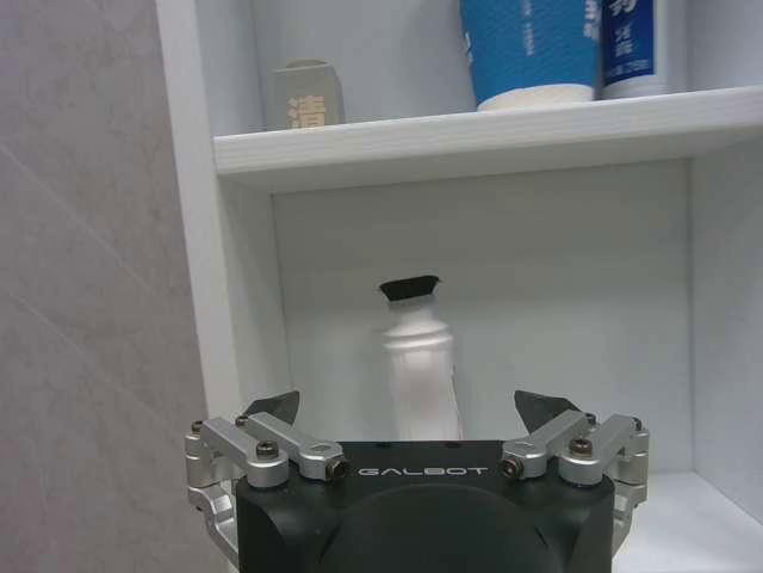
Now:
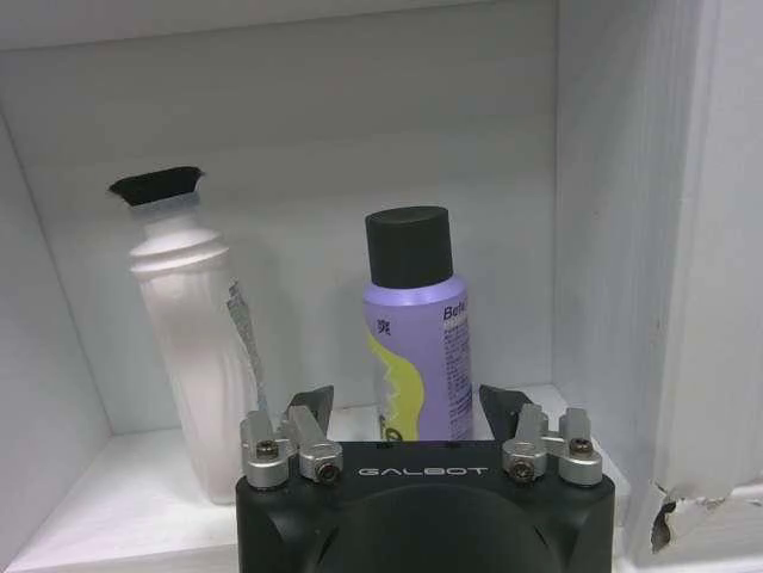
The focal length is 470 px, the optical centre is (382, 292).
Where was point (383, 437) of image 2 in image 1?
hidden
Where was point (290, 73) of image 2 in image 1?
[480, 209]
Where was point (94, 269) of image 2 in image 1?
[312, 348]
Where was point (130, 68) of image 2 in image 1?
[366, 204]
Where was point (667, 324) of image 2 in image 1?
out of view
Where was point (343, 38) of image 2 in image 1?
[521, 187]
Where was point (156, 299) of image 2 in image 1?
[404, 369]
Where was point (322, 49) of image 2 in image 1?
[505, 194]
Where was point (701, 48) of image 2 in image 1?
out of view
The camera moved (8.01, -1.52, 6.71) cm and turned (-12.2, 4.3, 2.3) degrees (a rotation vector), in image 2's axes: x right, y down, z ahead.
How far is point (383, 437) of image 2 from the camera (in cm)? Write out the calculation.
In image 1: hidden, so can't triangulate
Estimated depth ≈ 20.7 cm
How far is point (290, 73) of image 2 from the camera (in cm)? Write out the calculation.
In image 1: (480, 209)
Lens distortion: small
Without the rotation = (480, 209) rotated by (12.2, -4.3, -2.3) degrees = (443, 98)
Parallax in x = 443 − 290 = 153 px
Pixels from centre = 443 − 382 = 61 px
Depth = (focal length × move right − pixels from centre × move ahead) / parallax = (470 × 8.01 − 61 × 6.71) / 153 = (3764.7 − 409.31) / 153 = 3355.39 / 153 = 21.9 cm
